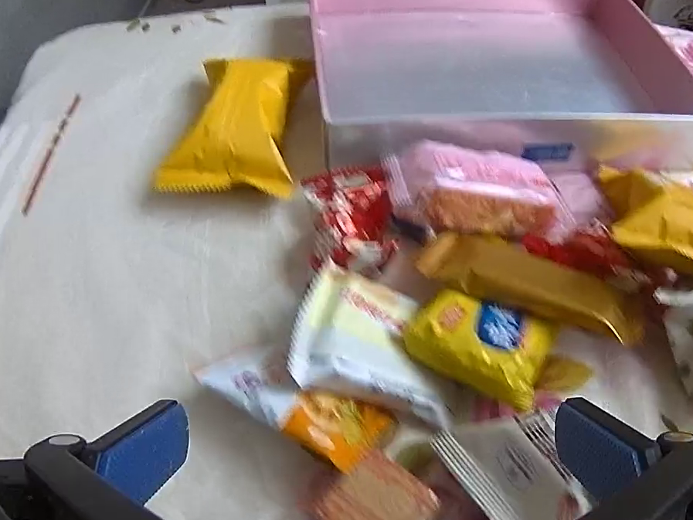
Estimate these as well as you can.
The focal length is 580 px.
Q1. If a curtain were drawn across the photo starting from the left edge, would the pink box located at [528, 60] be hidden before the centre is?
A1. no

Q2. Would turning the camera left reduce the error in centring the pink box located at [528, 60]?
A2. no

